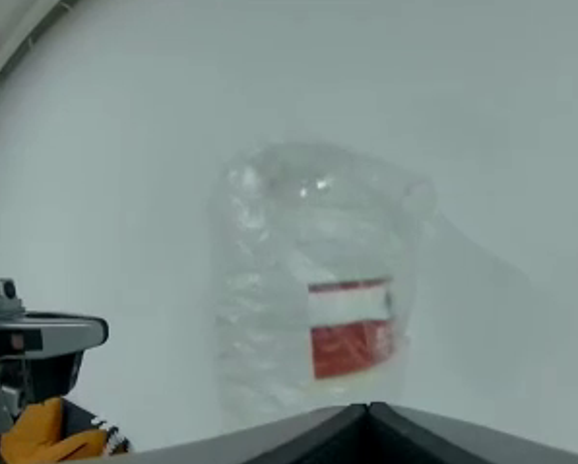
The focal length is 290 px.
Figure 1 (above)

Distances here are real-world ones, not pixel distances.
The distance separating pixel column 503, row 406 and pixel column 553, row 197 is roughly 337 mm.
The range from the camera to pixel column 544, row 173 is 330 mm.
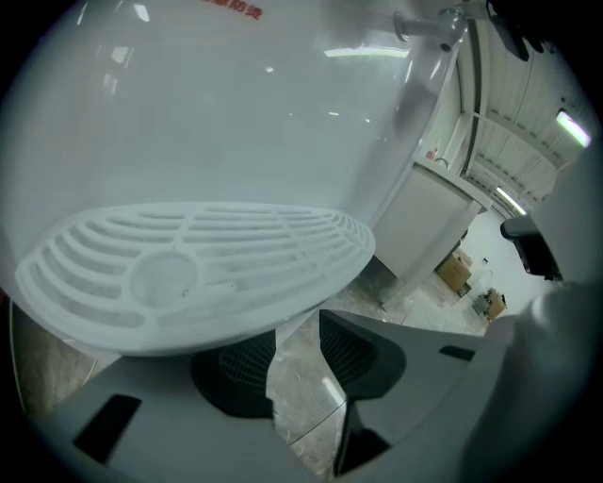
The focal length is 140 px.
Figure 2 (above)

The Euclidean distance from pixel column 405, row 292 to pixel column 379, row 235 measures 367 mm.
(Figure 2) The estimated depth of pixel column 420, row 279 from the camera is 624 mm.
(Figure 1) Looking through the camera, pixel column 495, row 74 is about 361 mm away.
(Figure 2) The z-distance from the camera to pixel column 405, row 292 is 690 mm.
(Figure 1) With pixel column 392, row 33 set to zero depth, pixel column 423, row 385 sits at -66 mm.
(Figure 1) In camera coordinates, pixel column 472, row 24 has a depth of 378 mm.
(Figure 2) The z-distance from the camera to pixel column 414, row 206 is 626 mm.
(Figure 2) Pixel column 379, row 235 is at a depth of 795 mm.
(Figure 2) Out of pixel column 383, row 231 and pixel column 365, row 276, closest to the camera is pixel column 383, row 231.
